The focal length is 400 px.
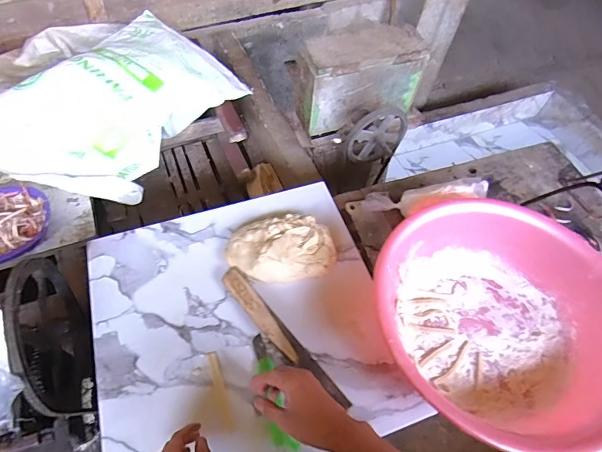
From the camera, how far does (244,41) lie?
1.683 m

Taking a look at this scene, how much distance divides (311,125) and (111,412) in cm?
86.5

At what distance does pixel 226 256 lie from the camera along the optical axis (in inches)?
29.50

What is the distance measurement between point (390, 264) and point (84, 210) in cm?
83.2

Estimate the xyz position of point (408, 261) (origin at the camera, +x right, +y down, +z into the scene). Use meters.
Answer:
(0.204, 0.067, 0.753)

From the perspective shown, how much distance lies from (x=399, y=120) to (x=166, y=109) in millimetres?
682

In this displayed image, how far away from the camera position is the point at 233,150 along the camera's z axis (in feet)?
4.442

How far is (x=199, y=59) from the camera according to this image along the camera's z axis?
47.64 inches

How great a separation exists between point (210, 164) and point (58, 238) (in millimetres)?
556

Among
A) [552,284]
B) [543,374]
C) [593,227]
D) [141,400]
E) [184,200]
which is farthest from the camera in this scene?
[184,200]

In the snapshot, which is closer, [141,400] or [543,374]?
[141,400]

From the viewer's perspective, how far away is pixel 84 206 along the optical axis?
1066 mm

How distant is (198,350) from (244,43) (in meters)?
1.417

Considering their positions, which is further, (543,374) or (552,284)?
(552,284)

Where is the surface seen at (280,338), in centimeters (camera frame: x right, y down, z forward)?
(-3.4, 18.5, 65.5)

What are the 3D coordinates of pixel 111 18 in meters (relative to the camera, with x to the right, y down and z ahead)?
(-0.676, -0.741, 1.419)

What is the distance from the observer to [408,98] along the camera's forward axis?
1.249m

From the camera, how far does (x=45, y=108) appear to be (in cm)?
103.3

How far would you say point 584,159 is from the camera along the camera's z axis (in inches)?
86.59

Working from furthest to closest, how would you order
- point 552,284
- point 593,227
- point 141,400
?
point 593,227
point 552,284
point 141,400

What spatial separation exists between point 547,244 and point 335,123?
2.220ft

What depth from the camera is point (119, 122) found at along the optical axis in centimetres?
107.7

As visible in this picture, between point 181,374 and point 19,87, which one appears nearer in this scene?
point 181,374
